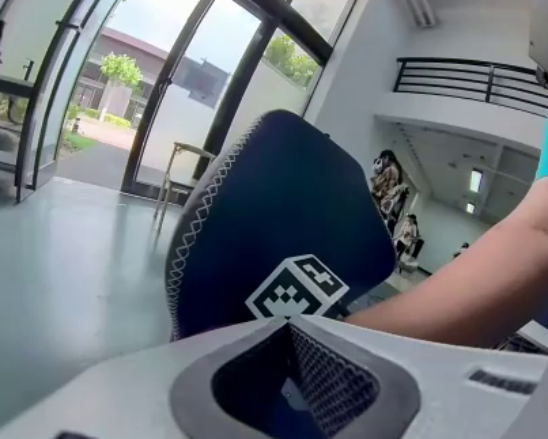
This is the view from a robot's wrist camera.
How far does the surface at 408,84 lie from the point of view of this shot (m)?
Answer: 2.655
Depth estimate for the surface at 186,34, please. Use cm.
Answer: 150.1
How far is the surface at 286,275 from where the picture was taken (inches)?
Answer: 7.8
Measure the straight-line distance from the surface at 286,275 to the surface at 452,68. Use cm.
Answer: 411.4
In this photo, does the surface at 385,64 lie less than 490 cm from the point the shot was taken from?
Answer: Yes
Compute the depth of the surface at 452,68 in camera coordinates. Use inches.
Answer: 82.3
